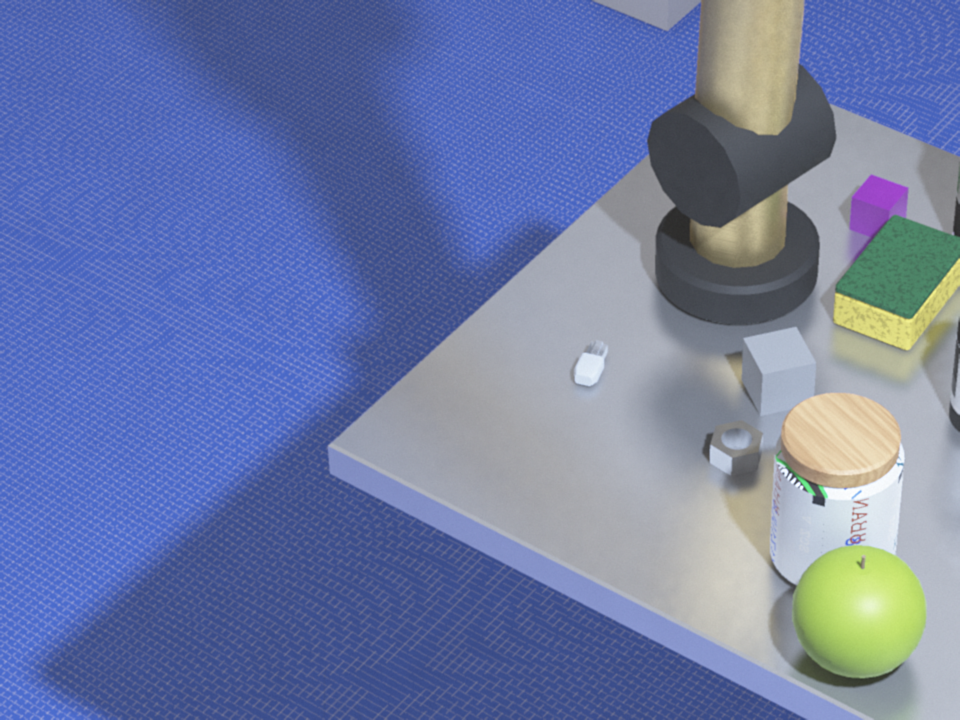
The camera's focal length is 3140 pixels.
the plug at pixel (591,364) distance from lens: 2.1 meters
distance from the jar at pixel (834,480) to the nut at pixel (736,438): 0.2 meters
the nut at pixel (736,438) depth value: 2.1 meters
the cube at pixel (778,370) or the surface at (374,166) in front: the cube at pixel (778,370)
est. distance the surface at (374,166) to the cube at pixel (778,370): 1.3 meters
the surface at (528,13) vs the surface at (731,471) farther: the surface at (528,13)
